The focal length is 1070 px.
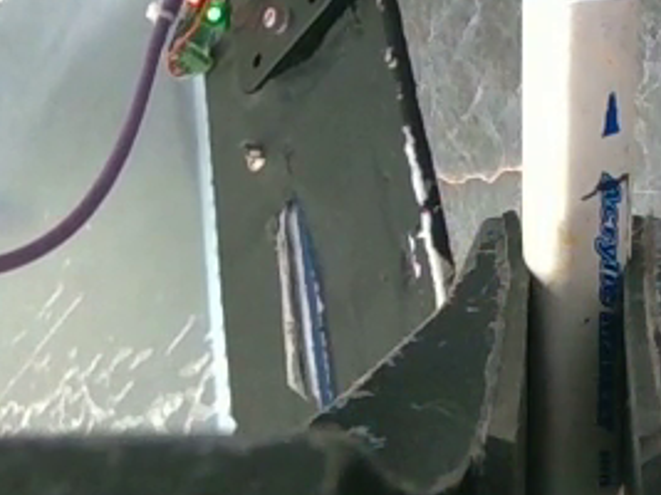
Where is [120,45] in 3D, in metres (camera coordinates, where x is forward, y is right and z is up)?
(0.583, -0.105, 0.105)

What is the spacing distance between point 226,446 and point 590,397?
6.4 centimetres

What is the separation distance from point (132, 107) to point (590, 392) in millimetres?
423

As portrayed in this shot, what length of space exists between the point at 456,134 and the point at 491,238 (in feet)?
0.645

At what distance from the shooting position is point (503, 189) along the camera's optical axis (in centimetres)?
29.9

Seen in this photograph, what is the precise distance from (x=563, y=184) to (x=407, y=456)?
4.8 cm

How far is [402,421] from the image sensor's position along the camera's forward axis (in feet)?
0.270

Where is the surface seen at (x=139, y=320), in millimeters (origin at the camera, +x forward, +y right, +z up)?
(484, -75, -29)

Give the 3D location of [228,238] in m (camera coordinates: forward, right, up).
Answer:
(0.429, -0.036, 0.004)

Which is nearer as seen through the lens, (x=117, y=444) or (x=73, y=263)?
(x=117, y=444)

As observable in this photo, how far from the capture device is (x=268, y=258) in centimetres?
39.8

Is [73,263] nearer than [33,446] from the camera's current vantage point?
No

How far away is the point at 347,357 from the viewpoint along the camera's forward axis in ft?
1.142

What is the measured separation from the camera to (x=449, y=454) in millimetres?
74

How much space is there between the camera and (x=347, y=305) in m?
0.353

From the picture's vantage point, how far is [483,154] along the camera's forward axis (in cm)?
30.9

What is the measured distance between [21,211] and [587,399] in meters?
0.592

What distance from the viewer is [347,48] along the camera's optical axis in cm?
38.6

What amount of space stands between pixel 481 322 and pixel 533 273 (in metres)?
0.015

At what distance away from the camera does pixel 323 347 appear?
0.359 meters
